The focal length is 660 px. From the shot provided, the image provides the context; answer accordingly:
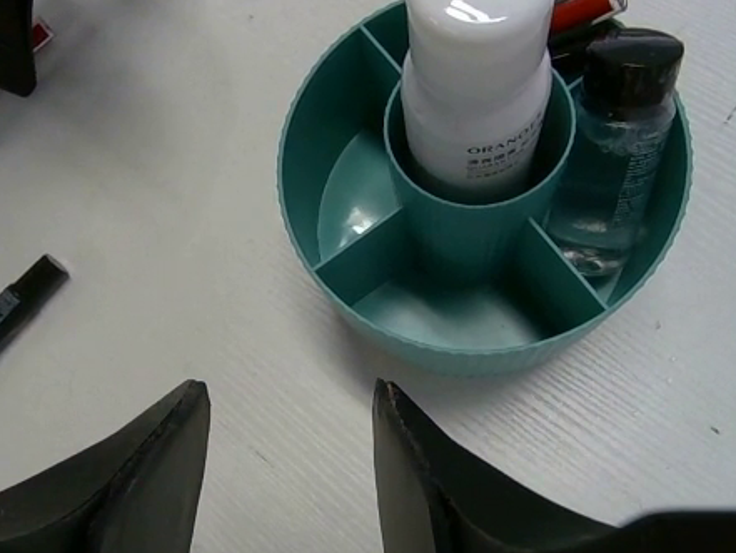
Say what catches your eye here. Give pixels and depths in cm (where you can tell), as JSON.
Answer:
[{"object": "teal tub", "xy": [451, 339]}, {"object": "clear dark-capped bottle", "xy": [618, 131]}, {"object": "white bottle", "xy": [481, 29], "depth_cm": 15.8}]

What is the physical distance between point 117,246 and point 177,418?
10.62 inches

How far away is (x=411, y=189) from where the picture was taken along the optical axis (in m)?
0.222

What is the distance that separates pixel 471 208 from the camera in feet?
0.713

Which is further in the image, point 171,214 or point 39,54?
point 39,54

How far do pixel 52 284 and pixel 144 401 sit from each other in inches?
3.39

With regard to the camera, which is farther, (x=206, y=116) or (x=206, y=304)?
(x=206, y=116)

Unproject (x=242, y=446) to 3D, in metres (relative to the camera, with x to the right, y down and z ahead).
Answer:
(-0.063, 0.085, 0.319)

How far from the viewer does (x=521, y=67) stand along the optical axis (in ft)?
0.570

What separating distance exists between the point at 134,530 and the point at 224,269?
10.56 inches

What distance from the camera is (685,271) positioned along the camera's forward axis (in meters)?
0.321

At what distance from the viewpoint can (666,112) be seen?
234 millimetres

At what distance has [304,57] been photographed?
0.377 m

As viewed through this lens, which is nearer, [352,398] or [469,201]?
[469,201]

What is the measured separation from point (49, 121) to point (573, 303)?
319 millimetres

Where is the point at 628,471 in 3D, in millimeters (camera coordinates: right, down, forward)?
(117, 88, 298)

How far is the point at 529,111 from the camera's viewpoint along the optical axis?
19.4cm

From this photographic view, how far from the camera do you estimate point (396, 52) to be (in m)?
0.285
